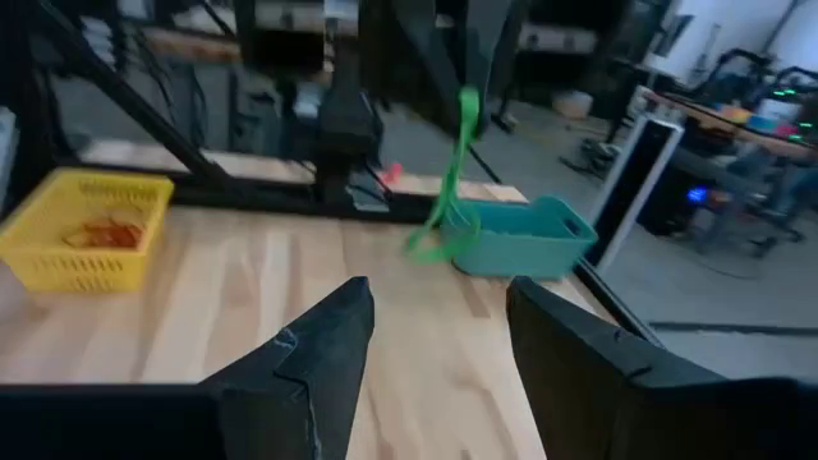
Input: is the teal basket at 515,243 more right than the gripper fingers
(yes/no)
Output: yes
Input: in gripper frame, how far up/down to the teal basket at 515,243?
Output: down: 6.0 inches
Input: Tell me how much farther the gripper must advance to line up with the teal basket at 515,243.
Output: 15.5 inches
